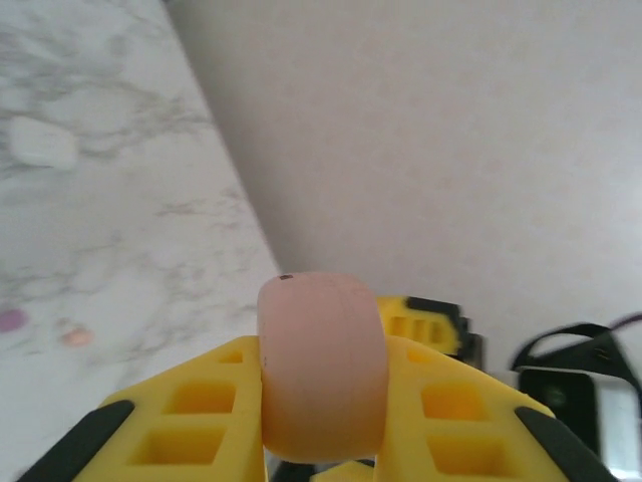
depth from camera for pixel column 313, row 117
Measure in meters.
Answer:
around 0.663 metres
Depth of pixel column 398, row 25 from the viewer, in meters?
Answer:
around 0.575 metres
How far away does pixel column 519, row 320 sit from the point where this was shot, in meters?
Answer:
around 0.639 metres
